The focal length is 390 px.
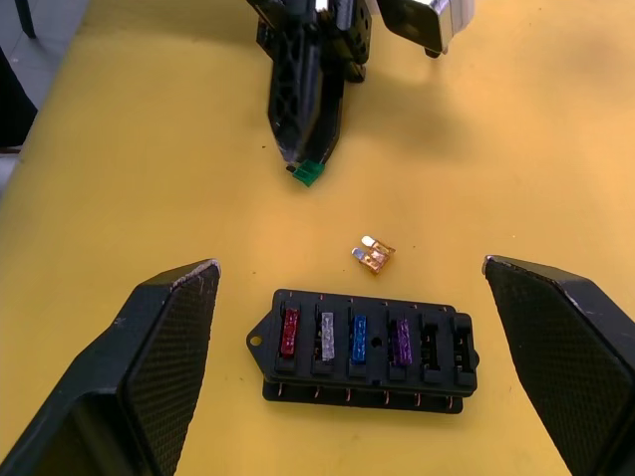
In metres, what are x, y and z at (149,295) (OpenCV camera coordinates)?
(-0.031, 0.011, 0.072)

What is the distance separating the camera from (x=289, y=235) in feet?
0.696

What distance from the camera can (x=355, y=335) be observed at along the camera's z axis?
0.166 meters

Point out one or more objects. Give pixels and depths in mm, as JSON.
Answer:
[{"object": "black fuse box", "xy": [367, 348], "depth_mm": 166}, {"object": "amber fuse", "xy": [375, 256], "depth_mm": 210}]

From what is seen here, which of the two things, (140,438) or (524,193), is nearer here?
(140,438)

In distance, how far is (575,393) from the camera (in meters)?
0.069

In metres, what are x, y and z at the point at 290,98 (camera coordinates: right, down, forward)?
(-0.014, -0.073, 0.202)

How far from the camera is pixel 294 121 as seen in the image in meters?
0.200

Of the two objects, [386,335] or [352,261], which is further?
[352,261]

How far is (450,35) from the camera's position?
0.689ft

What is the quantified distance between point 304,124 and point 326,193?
0.042 meters

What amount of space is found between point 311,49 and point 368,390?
0.168 meters

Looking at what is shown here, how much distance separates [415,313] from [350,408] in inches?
2.12

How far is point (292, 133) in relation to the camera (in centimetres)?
20.4

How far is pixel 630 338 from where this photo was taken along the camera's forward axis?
62mm

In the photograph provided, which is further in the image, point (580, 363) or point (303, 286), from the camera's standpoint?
point (303, 286)

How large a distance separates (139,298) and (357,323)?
11.1 cm

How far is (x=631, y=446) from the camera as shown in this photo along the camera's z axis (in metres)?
0.059
